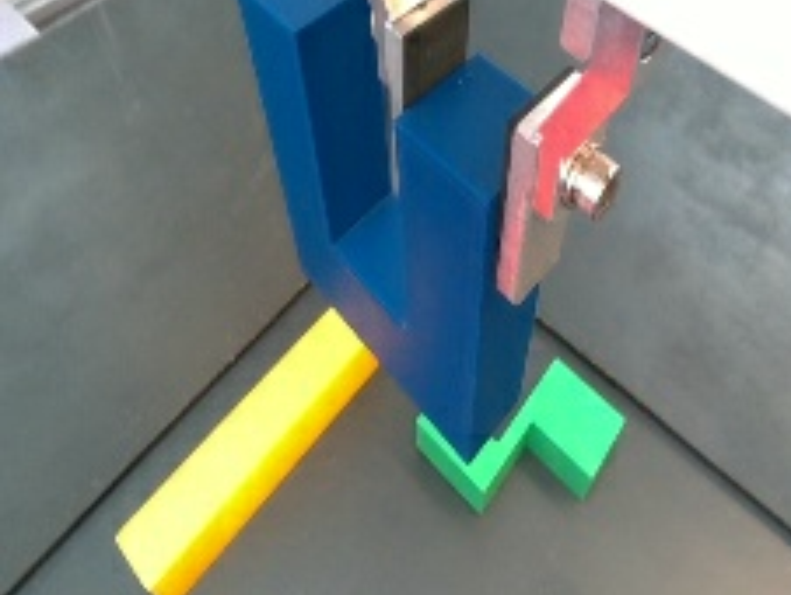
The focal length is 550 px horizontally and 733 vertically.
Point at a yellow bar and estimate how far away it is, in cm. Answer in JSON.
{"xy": [194, 516], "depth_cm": 34.2}
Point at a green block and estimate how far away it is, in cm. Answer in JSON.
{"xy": [565, 421], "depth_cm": 38.5}
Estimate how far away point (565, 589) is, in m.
0.362
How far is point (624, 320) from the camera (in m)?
0.420
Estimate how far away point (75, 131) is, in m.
0.364
